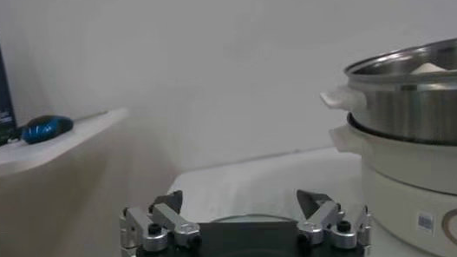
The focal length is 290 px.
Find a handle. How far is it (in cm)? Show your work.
Position in the image: (345, 98)
Endpoints: (321, 98), (365, 98)
Apparent span = 365 − 321 = 44 px
Physical span ≈ 5.8 cm
Depth = focal length × physical span / apparent span = 290 × 5.8 / 44 = 38.2 cm
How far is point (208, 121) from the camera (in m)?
0.743
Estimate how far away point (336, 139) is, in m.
0.411
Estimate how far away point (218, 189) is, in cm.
62.9
